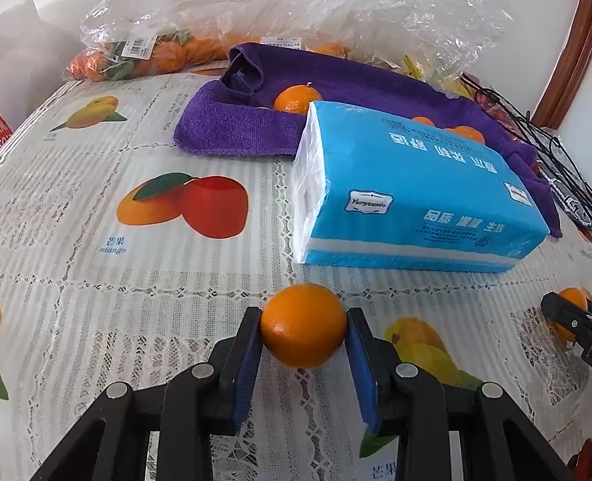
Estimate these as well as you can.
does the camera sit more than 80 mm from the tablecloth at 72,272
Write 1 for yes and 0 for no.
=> 1
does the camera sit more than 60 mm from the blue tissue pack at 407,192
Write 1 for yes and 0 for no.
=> 1
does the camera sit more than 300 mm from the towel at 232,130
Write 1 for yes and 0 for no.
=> 0
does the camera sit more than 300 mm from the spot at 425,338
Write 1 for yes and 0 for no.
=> 0
